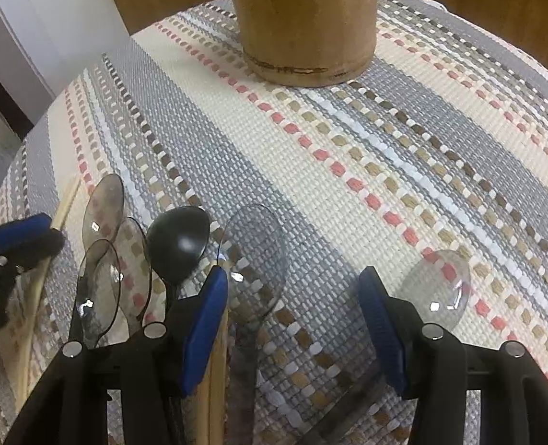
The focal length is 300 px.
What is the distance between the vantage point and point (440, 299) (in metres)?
0.118

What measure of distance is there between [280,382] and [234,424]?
3.0 centimetres

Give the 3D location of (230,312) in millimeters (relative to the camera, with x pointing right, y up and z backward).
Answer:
(-21, -42, -132)

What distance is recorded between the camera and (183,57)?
0.719ft

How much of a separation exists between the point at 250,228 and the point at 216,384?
78 mm

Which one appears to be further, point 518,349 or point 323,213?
point 323,213

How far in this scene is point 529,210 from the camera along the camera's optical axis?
0.406ft

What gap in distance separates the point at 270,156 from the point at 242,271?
66mm

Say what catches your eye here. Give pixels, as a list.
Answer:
- clear spoon (256, 256)

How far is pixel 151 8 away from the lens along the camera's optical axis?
0.484 meters

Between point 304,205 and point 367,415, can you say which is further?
point 304,205

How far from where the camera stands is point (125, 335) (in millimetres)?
134

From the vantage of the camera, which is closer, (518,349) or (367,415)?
(518,349)

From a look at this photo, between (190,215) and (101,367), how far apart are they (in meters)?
0.096

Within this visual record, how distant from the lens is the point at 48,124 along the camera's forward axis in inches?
8.92

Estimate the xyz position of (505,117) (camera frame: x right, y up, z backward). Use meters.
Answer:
(0.160, 0.071, -0.149)

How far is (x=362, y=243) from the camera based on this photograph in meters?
0.136

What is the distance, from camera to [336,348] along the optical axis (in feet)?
0.391
